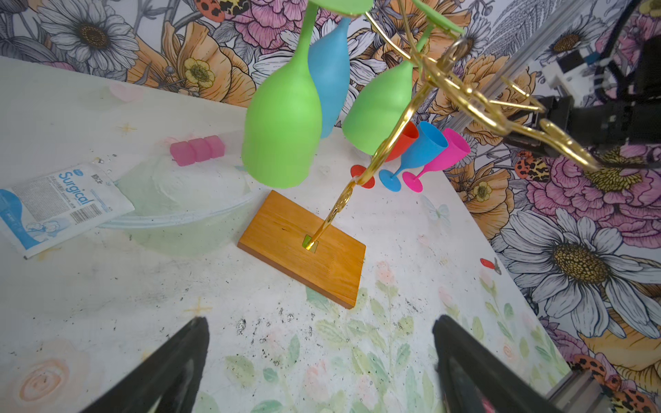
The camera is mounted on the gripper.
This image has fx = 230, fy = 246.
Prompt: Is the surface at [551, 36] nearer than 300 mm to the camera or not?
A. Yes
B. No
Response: B

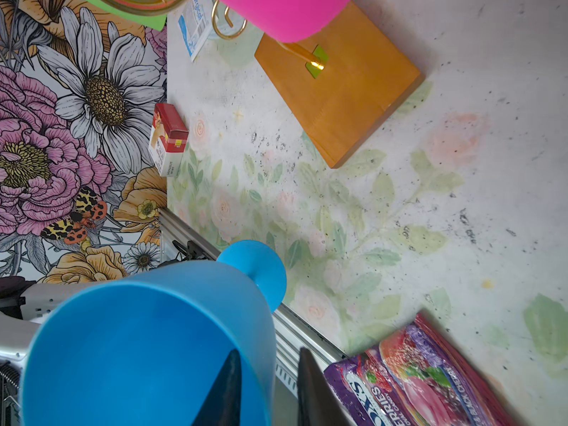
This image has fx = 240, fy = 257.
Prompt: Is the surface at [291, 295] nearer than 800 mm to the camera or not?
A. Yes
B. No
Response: A

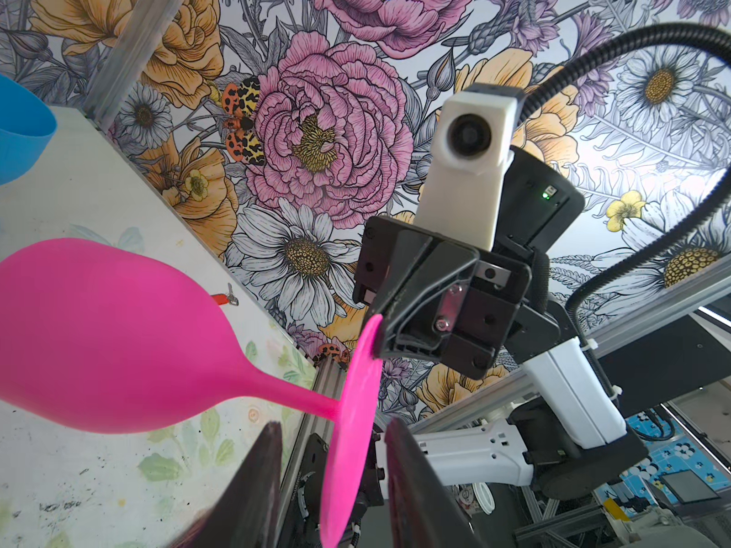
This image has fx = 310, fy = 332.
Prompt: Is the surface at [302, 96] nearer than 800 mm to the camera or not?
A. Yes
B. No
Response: A

